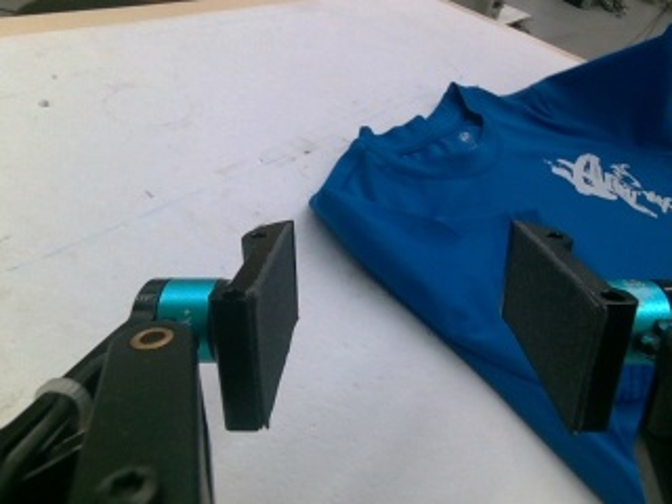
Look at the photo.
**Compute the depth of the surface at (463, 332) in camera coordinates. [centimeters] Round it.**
19 centimetres

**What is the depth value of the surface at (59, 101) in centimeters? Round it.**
27 centimetres

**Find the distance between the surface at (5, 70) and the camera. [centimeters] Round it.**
29 centimetres

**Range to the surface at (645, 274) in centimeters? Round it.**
25 centimetres

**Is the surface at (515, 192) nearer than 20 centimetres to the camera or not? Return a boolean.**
false

